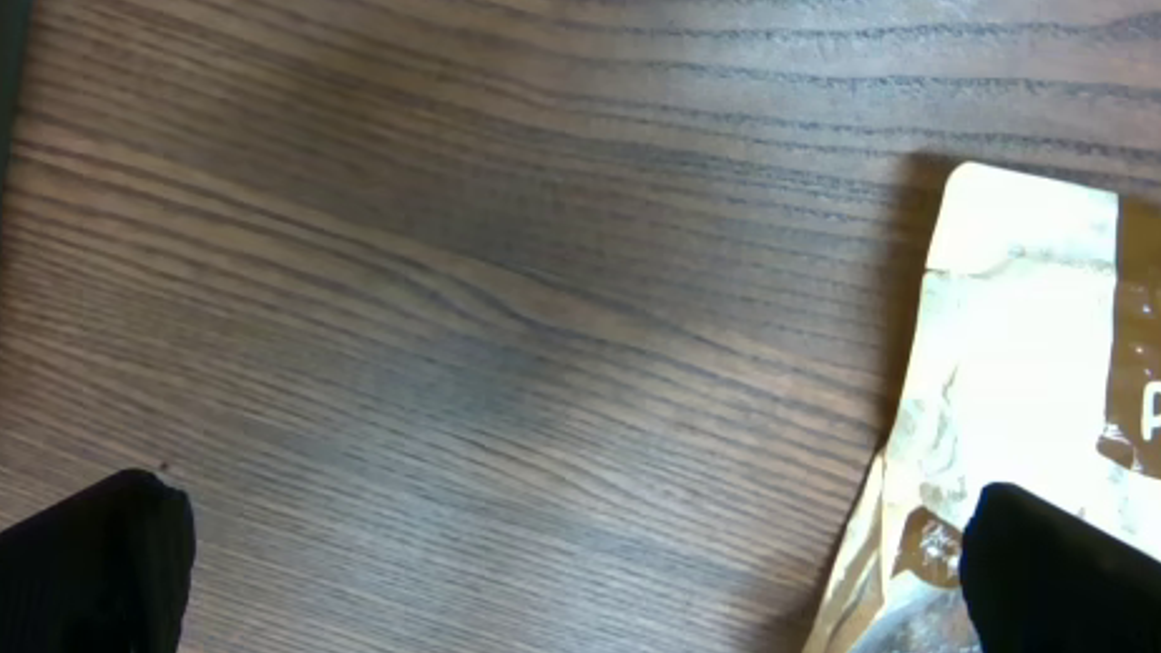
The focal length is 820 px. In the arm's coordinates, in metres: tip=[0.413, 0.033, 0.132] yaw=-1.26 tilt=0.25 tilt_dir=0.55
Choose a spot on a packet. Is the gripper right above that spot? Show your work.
Packet: at (1137, 383)
Going straight down, the gripper lands at: (596, 245)
Error right in the picture: about 0.130 m
Error up in the picture: about -0.021 m
Picture right, in the arm's axes = (cos(yaw), sin(yaw)) = (cos(-1.26), sin(-1.26)) = (0.306, -0.952)
Picture up, in the arm's axes = (-sin(yaw), cos(yaw)) = (0.952, 0.306)
Move = error right * picture right + error up * picture up = 0.130 * (0.306, -0.952) + (-0.021) * (0.952, 0.306) = (0.020, -0.130) m
Goal = tip + move = (0.413, 0.033) + (0.020, -0.130) = (0.433, -0.097) m
Length of the move = sqrt(0.020^2 + (-0.130)^2) = 0.132 m
Lined up (within 0.02 m)? 0.132 >= 0.02, so no
